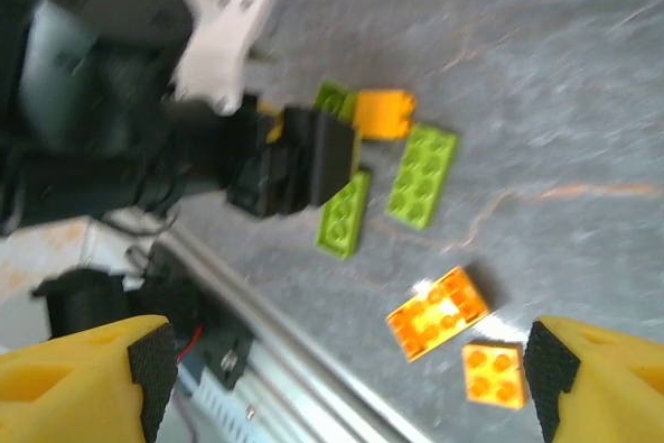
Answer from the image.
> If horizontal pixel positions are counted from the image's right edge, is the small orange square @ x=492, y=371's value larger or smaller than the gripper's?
smaller
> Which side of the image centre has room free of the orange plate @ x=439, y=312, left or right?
left
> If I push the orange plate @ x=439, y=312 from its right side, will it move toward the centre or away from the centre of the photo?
toward the centre
